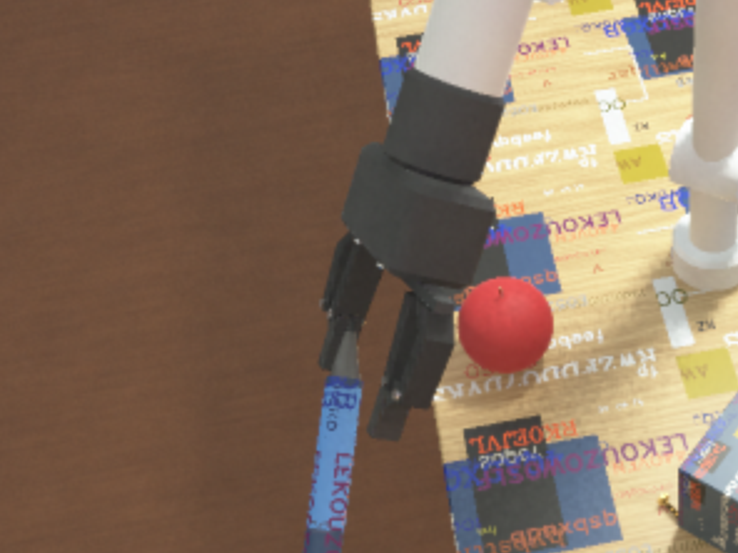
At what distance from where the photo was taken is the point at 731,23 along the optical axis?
93.9 cm

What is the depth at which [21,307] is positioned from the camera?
2215 millimetres

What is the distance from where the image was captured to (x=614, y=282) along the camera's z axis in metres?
1.15

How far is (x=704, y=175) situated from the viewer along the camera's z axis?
1.04m

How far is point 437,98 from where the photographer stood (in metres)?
0.60

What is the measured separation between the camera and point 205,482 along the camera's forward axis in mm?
1940

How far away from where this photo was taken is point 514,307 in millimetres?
1063
